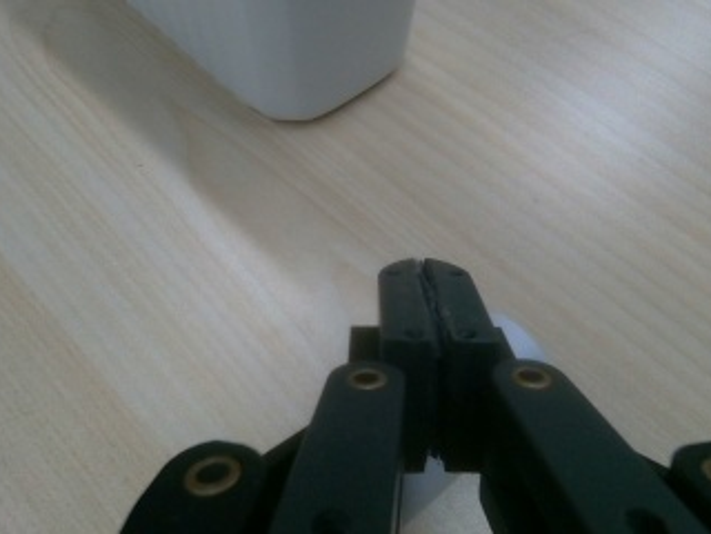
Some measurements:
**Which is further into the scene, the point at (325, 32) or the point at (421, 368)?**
the point at (325, 32)

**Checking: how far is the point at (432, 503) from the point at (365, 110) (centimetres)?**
13.1cm

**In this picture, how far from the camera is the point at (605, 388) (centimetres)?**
13.2cm

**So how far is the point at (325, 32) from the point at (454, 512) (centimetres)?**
13.0cm

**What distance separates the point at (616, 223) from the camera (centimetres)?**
15.8cm

